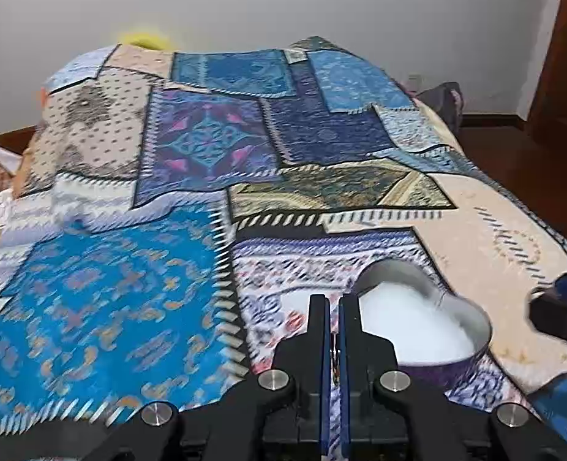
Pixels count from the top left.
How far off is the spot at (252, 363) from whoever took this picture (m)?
approximately 0.23 metres

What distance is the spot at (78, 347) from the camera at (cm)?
approximately 22 centimetres

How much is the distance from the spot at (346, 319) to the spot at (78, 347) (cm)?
approximately 21 centimetres

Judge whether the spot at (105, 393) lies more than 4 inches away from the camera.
yep

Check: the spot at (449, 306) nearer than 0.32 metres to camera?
yep

